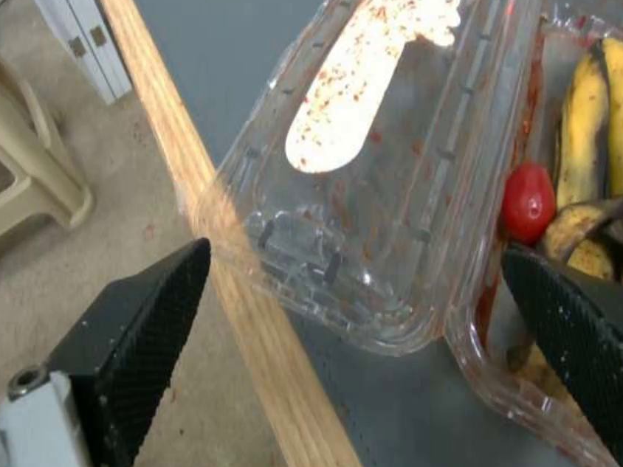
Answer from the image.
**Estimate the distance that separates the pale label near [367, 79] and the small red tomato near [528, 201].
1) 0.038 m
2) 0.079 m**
2

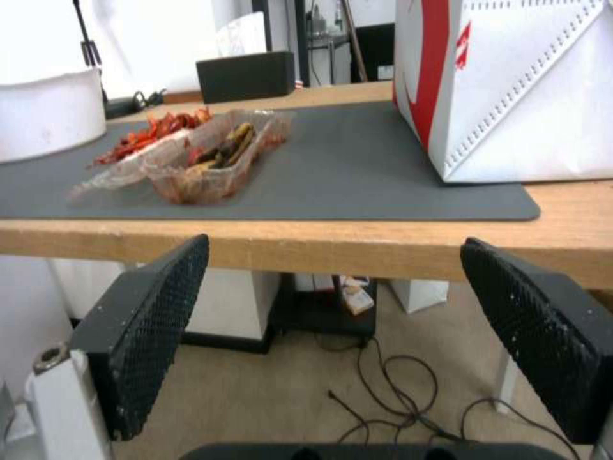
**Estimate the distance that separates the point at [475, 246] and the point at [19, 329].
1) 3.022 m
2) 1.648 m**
2

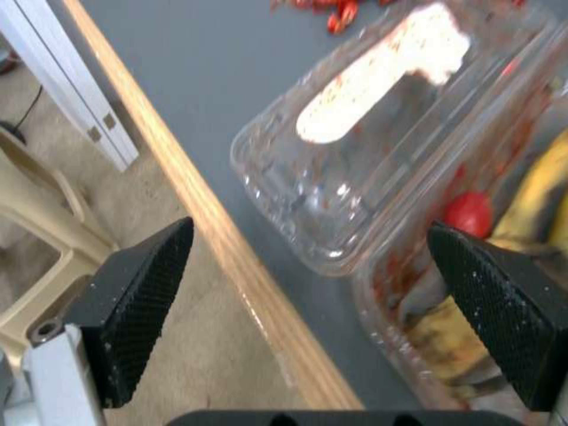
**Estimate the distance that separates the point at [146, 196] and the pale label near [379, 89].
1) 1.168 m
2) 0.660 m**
1

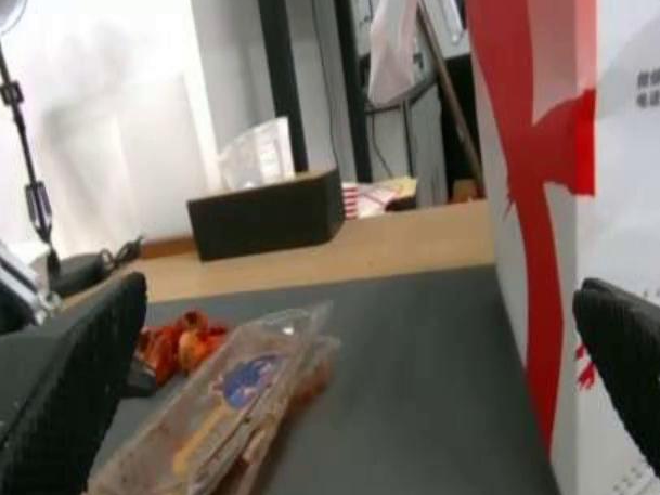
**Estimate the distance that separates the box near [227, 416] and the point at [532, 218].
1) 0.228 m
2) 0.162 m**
1

